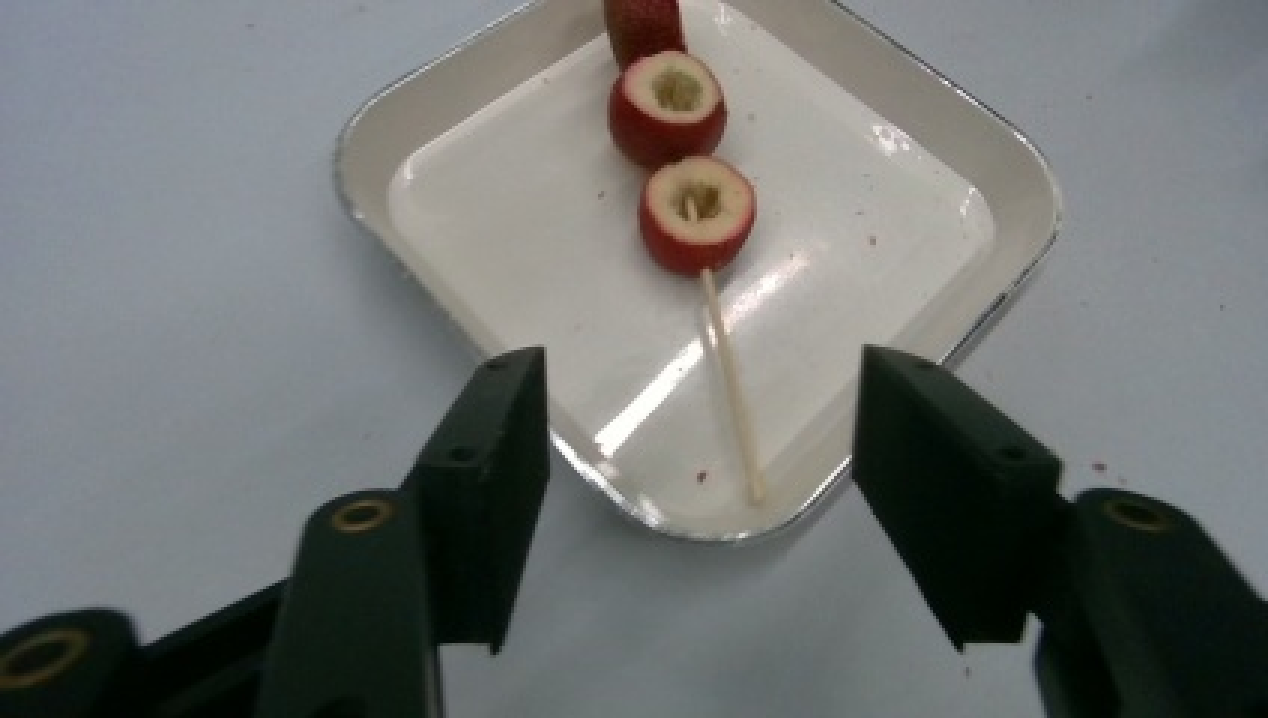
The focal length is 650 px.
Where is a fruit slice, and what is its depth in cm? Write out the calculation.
Pixel: (668, 103)
Edges: (611, 122), (721, 93)
Size in pixels = √((721 - 611)² + (122 - 93)²) = 114 px
Physical size ≈ 3.0 cm
Depth = focal length × physical size / size in pixels = 650 × 3.0 / 114 = 17.1 cm
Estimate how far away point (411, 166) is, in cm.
18.1
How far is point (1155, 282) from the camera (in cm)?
18.3
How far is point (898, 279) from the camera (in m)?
0.175
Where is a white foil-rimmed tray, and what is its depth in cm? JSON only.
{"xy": [910, 201], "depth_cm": 18.6}
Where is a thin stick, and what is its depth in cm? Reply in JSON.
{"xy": [707, 276], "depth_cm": 16.5}
